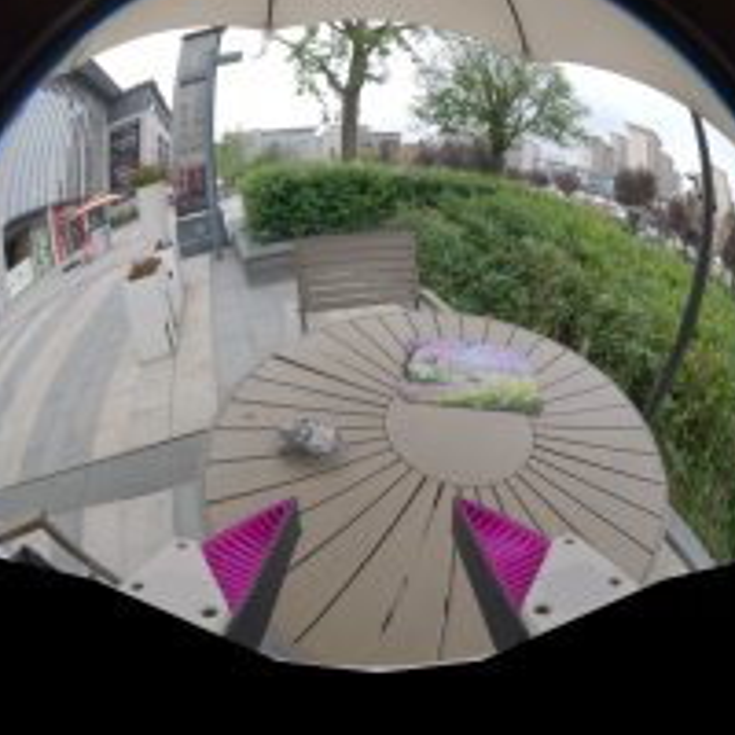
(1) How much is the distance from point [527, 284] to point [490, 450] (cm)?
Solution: I'd say 201.3 cm.
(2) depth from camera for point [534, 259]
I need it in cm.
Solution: Around 198.3 cm.
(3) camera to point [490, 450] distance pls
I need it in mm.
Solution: 457 mm.
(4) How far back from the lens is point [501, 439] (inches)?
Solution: Approximately 18.6 in.
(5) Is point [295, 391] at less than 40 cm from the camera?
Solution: no
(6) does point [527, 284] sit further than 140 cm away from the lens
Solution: yes
